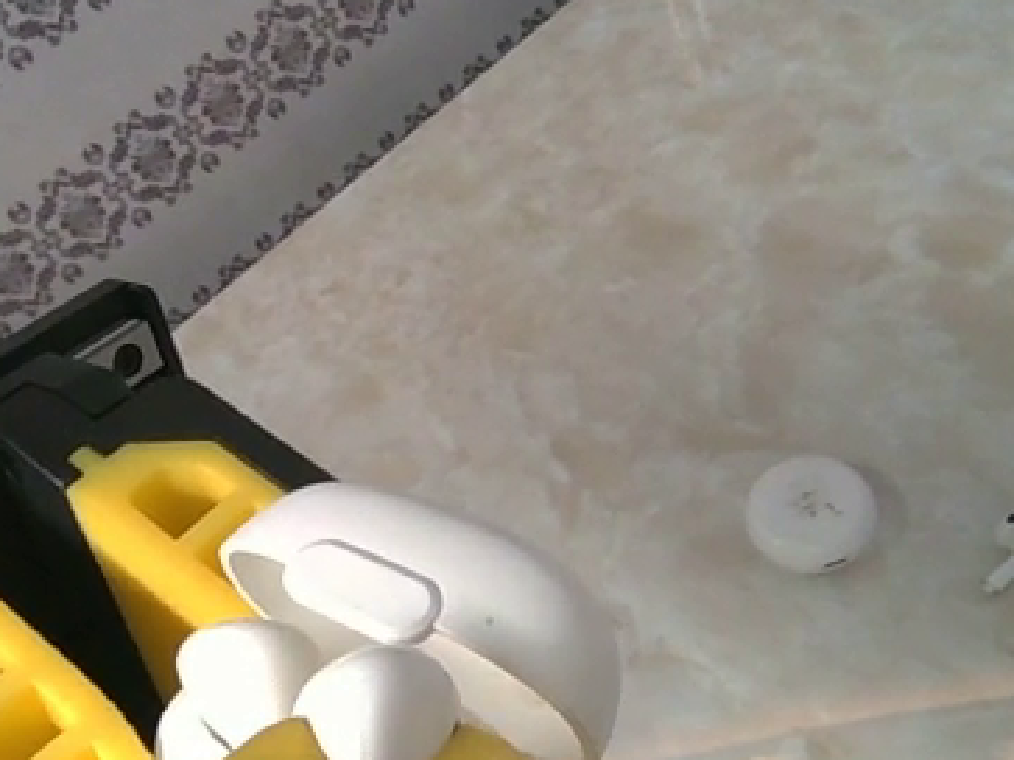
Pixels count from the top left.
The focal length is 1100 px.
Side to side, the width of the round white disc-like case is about 50 mm.
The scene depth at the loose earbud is 404 mm.
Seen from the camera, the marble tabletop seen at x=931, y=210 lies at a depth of 520 mm.
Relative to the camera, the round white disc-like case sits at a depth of 427 mm.
